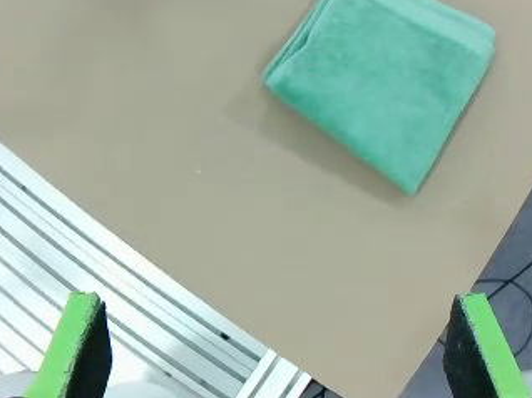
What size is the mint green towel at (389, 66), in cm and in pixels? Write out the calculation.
Real size ≈ 17.1 cm
Edges: (311, 11), (458, 116)
Apparent size = √((458 − 311)² + (116 − 11)²) = 181 px
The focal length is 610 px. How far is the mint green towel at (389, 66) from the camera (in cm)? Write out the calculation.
Depth = focal length × real size ÷ apparent size = 610 × 17.1 ÷ 181 = 57.6 cm
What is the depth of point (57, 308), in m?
0.673
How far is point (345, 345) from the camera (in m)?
0.528
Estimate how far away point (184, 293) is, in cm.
67.3
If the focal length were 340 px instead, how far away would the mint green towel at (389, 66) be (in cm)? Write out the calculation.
Depth = focal length × real size ÷ apparent size = 340 × 17.1 ÷ 181 = 32.1 cm
